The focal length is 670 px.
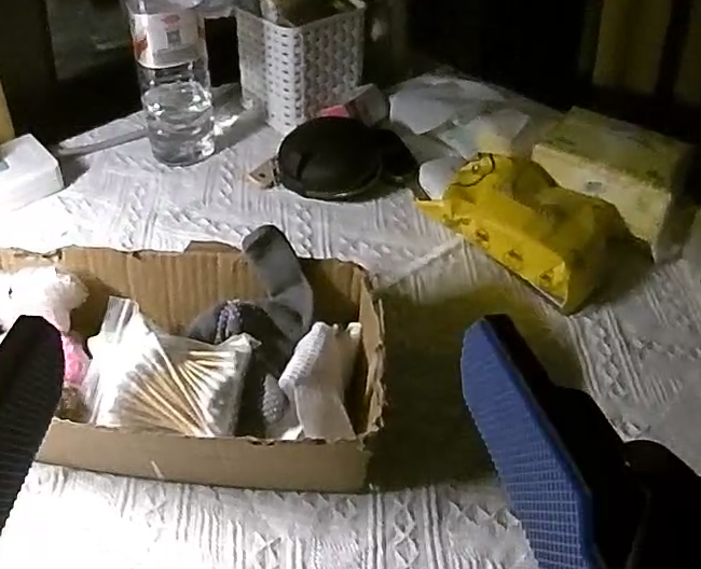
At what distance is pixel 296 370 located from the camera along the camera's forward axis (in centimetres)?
33.9

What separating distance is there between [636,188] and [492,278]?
0.131m

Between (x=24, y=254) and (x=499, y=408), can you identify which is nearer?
(x=499, y=408)

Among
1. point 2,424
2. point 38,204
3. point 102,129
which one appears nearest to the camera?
point 2,424

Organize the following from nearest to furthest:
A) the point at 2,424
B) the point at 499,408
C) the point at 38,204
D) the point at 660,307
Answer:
the point at 2,424 < the point at 499,408 < the point at 660,307 < the point at 38,204

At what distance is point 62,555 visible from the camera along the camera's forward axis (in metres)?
0.320

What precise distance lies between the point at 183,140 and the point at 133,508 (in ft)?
1.119

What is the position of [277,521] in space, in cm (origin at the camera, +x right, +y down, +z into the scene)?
(-3.6, 13.3, 35.3)

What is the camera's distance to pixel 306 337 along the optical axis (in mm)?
386

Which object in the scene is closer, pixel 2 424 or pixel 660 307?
pixel 2 424

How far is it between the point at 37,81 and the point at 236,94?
212 millimetres

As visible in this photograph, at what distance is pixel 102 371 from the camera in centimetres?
36.2

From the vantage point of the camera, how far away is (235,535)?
1.131 ft

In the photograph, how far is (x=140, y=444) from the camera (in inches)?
12.54

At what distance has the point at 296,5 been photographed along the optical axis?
554mm

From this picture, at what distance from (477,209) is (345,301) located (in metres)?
0.129

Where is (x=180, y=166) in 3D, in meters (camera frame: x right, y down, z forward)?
(-0.153, -0.105, 0.580)

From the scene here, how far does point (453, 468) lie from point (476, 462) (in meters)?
0.015

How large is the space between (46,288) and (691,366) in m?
0.438

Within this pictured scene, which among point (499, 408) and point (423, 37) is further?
point (423, 37)

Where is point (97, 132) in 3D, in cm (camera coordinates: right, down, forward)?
(-25.0, -14.7, 61.3)

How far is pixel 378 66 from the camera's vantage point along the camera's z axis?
0.664m

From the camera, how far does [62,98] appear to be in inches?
24.45
